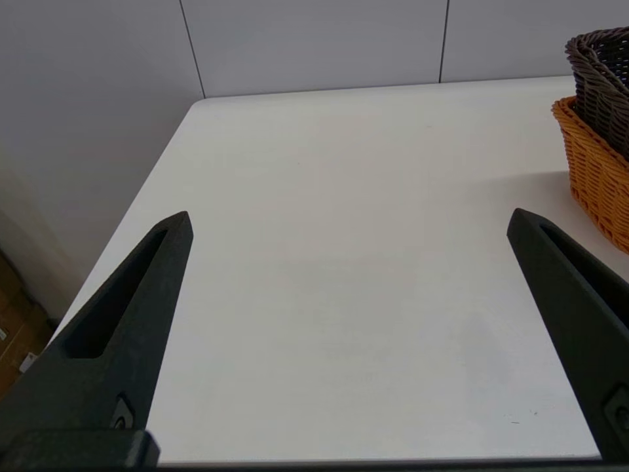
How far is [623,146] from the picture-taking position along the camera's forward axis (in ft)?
1.15

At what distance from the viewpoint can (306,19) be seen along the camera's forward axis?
2.119 ft

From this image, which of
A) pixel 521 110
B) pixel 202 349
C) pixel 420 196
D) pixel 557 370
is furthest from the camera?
pixel 521 110

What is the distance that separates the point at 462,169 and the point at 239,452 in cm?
39.4

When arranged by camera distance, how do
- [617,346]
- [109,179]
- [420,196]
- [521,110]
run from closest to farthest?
[617,346] < [420,196] < [521,110] < [109,179]

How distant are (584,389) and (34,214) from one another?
962 millimetres

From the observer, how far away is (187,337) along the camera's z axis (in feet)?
1.13

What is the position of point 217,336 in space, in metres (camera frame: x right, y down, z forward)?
(-0.079, 0.082, 0.344)

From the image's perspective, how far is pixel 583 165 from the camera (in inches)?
15.76

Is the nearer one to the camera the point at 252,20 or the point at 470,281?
the point at 470,281

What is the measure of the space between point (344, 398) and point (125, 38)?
61.7 centimetres

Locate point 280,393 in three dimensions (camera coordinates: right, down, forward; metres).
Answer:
(-0.025, 0.113, 0.302)

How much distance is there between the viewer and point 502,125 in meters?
0.58

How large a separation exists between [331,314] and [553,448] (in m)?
0.18

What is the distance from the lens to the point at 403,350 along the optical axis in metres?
0.32

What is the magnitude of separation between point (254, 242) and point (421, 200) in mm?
187

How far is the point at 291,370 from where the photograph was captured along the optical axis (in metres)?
0.32

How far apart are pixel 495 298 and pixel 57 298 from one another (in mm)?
979

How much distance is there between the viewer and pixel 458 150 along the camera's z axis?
540 mm

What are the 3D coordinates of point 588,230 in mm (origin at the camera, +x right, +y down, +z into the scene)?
(272, -5, 409)

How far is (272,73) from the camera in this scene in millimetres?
697

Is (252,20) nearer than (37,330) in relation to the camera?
Yes
